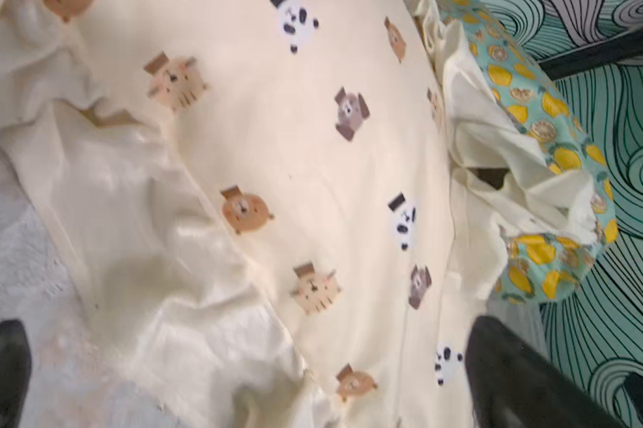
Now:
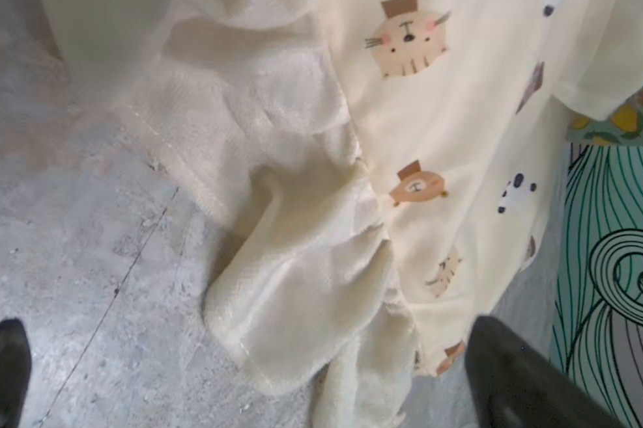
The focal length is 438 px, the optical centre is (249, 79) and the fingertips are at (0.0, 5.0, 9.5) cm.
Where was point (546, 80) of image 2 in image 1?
[435, 276]
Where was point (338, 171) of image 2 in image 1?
[293, 383]
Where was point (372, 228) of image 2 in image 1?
[330, 424]
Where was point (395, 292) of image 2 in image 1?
out of view
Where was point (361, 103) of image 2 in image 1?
[297, 333]
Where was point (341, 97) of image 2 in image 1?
[284, 329]
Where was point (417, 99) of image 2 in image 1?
[332, 324]
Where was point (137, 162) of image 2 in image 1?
[149, 407]
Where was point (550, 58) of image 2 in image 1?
[431, 261]
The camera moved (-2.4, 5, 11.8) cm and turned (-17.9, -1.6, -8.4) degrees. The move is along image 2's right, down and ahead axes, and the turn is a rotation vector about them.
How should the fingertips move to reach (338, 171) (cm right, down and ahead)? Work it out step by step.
Match in image 1: (293, 383)
Lens distortion: small
With the camera's turn undone = (293, 383) rotated by (17.9, 1.6, 8.4) degrees = (269, 216)
Parallax in x = 269 - 338 = -69 px
Pixels from centre = 269 - 249 = 20 px
Depth = (focal length * move right - pixels from centre * move ahead) / parallax = (438 * (-2.4) - 20 * 11.8) / (-69) = (-1051.2 - 236) / (-69) = -1287.2 / (-69) = 18.7 cm
Right of the camera: about 3.8 cm
Down from the camera: about 3.7 cm
From the fingertips = (right, down, depth) - fingertips = (3.8, 3.7, 18.7) - (0.0, 5.0, 9.5) = (3.8, -1.3, 9.2) cm
Between the fingers? no
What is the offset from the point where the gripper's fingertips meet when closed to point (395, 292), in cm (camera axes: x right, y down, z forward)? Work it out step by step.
Match in image 1: out of view, so can't triangulate
Estimated depth: about 24.5 cm
Right of the camera: about 8.2 cm
Down from the camera: about 11.2 cm
From the fingertips = (right, down, depth) - fingertips = (8.2, 11.2, 24.5) - (0.0, 5.0, 9.5) = (8.2, 6.2, 15.0) cm
Between the fingers? no
